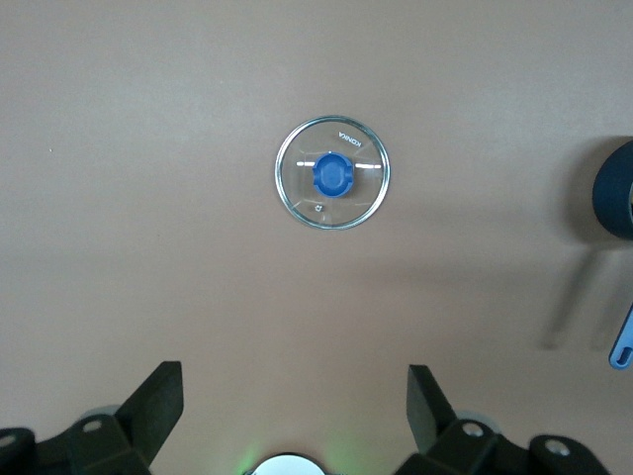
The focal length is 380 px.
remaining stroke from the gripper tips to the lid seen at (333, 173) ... 14.9 inches.
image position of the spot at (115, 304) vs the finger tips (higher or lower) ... Higher.
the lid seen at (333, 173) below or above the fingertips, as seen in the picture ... Above.
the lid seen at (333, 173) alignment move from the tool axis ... 1.2 inches to the right / 4.9 inches up.
